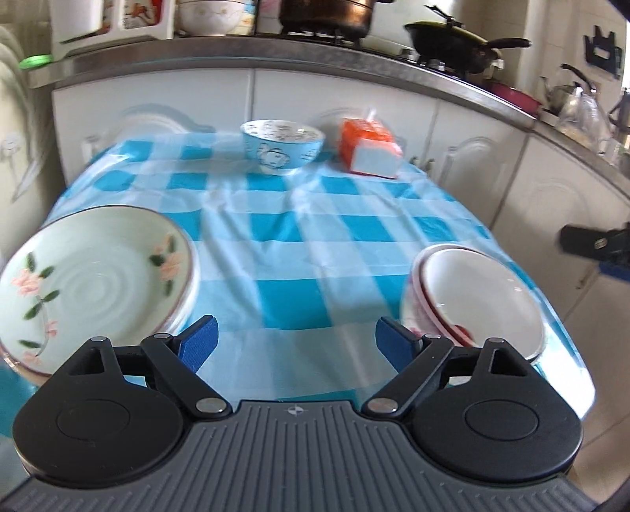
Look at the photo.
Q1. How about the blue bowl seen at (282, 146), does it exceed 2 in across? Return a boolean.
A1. True

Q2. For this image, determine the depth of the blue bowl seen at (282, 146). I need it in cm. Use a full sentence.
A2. The distance between the lens and the blue bowl seen at (282, 146) is 35.2 cm.

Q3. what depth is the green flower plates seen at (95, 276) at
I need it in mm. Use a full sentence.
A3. From where the picture was taken, the green flower plates seen at (95, 276) is about 206 mm away.

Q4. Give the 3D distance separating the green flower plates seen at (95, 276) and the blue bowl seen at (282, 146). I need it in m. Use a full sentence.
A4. The Euclidean distance from the green flower plates seen at (95, 276) to the blue bowl seen at (282, 146) measures 0.264 m.

